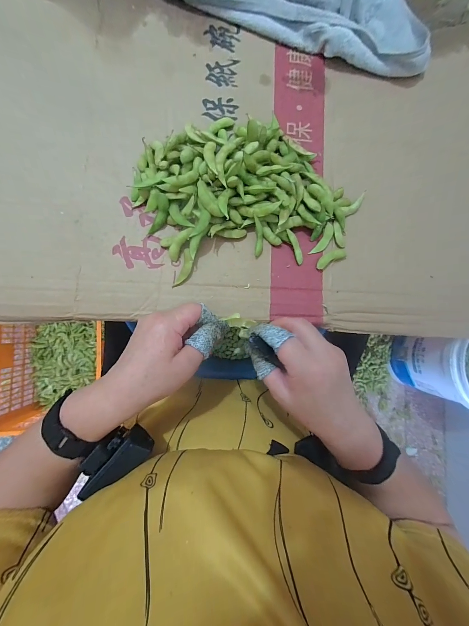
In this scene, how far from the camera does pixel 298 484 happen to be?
0.725 feet

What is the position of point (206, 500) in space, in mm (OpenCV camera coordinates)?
(-22, 147, 196)

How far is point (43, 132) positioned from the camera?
0.925ft

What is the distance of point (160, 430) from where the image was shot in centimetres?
31.1

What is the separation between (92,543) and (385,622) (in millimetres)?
197

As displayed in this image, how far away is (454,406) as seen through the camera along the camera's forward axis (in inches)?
40.36

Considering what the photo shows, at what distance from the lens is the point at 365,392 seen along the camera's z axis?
1075 mm

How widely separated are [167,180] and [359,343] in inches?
18.57

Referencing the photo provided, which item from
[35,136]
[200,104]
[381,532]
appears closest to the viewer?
[381,532]

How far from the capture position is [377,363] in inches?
42.13

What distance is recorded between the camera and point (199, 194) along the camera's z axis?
274 mm

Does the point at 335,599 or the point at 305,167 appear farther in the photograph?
the point at 305,167

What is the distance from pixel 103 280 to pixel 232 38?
347mm

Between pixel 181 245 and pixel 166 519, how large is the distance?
0.253 m

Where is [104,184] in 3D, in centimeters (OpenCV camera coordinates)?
(-15.4, -15.2, 29.4)

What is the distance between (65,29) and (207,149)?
235mm

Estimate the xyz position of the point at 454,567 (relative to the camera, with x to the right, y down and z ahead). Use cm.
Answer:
(19.0, 22.0, 21.5)

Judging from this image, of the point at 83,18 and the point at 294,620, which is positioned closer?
the point at 294,620

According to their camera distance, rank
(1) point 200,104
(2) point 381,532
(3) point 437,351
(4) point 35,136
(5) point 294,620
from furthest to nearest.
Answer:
(3) point 437,351, (1) point 200,104, (4) point 35,136, (2) point 381,532, (5) point 294,620

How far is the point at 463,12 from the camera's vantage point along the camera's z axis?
35.7 centimetres

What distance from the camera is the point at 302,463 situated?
0.789ft

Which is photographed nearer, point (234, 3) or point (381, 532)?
point (381, 532)

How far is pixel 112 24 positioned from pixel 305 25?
0.239 metres
